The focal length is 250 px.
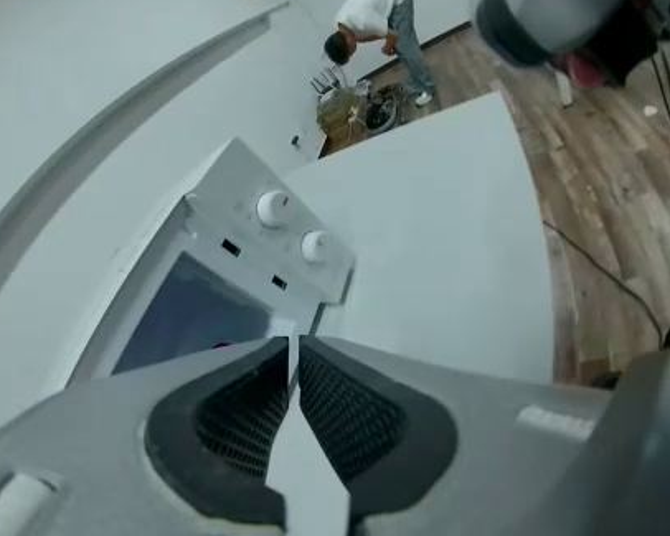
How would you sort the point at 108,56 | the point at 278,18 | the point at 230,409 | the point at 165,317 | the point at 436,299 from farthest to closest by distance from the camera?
the point at 278,18 → the point at 108,56 → the point at 165,317 → the point at 436,299 → the point at 230,409

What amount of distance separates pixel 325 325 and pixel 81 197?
1267 millimetres

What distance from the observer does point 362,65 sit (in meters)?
2.562

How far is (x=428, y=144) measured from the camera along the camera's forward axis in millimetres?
431

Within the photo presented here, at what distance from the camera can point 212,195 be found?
0.203 m

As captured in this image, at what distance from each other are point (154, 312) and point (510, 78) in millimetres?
2388

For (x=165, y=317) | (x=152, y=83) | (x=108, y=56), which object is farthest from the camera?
(x=152, y=83)

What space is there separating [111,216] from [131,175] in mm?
246

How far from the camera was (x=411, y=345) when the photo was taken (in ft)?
0.952

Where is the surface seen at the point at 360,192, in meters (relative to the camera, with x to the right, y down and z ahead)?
(0.053, -0.150, 0.482)

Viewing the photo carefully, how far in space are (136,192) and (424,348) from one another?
1385 mm

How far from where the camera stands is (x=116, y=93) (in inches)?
29.16

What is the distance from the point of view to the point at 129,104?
35.05 inches

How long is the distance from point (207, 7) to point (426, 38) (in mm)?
2482

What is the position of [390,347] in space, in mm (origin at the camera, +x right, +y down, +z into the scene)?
(66, 96, 303)

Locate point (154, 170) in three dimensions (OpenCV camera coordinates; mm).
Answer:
(-972, -494, 1054)

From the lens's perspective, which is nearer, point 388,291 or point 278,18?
point 388,291

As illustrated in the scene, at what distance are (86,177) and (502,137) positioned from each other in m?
1.520

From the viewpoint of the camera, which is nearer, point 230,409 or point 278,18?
point 230,409

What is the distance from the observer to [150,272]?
0.188 m

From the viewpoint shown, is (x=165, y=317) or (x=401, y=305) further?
(x=165, y=317)

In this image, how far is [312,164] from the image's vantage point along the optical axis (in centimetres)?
67.5

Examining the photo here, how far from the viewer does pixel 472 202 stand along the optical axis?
0.325 metres
